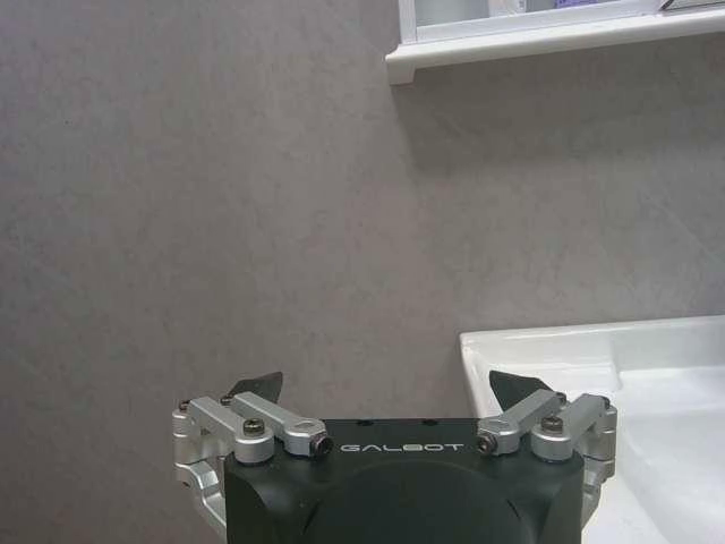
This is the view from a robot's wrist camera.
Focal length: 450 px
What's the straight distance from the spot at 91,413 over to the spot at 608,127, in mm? 131 millimetres.
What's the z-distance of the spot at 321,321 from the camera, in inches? 3.8 inches.
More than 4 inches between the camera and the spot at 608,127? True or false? False.
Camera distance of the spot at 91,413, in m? 0.108 metres.
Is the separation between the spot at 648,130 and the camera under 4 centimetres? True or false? False.
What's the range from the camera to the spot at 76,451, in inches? 4.4 inches.
